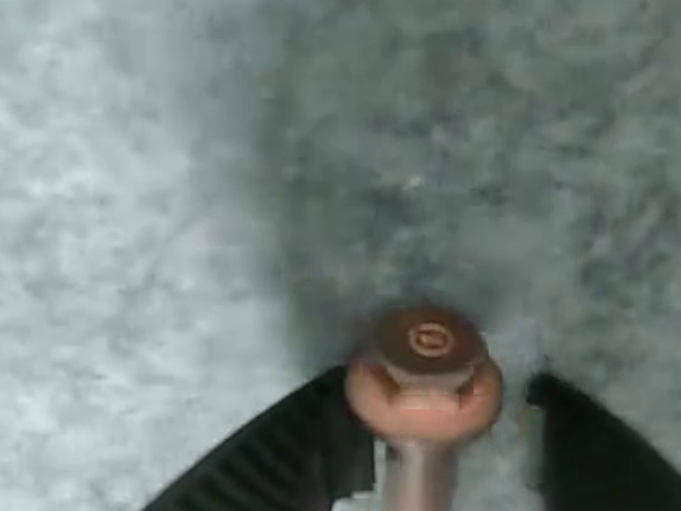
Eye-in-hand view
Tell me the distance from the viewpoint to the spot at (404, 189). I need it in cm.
10.3
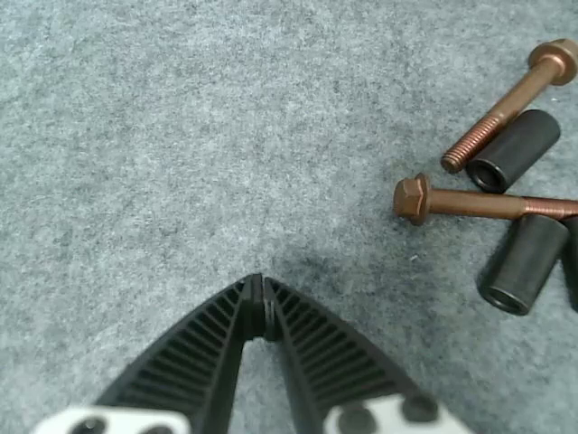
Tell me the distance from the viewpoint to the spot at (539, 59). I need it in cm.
17.5
